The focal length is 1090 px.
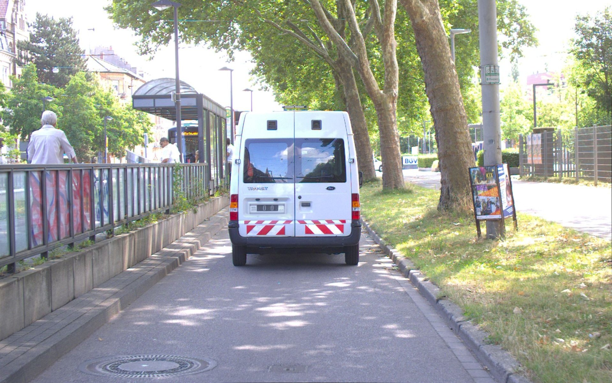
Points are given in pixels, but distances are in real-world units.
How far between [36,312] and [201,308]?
8.36ft

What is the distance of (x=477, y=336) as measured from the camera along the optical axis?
9.38 m

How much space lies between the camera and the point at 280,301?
12257 mm

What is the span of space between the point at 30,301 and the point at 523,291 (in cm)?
524

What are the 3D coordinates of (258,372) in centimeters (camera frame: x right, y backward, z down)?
(-34, -813, 136)

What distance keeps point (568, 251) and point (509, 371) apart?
7945 millimetres

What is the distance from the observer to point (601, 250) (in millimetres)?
14811

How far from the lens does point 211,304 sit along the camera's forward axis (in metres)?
11.8

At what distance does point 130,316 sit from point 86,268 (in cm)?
85

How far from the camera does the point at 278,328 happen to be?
33.4 feet

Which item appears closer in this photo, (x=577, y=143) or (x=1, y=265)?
(x=1, y=265)

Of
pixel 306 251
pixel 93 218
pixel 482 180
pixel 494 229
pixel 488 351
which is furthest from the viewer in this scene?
pixel 494 229

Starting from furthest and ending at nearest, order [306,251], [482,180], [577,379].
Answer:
1. [482,180]
2. [306,251]
3. [577,379]

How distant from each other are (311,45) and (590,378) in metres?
48.9

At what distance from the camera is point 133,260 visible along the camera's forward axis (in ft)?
47.1

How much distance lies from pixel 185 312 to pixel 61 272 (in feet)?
4.80

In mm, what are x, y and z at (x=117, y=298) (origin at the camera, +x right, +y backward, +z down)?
(-1947, -11425, 1151)

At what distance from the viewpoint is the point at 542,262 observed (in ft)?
47.5

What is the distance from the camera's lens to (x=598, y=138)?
36.4 meters

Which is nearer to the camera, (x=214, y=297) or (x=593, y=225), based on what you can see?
(x=214, y=297)

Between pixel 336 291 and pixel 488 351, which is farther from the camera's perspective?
pixel 336 291

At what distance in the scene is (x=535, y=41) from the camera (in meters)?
48.4

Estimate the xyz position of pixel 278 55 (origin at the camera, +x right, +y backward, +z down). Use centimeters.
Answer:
(-126, -5295, -635)
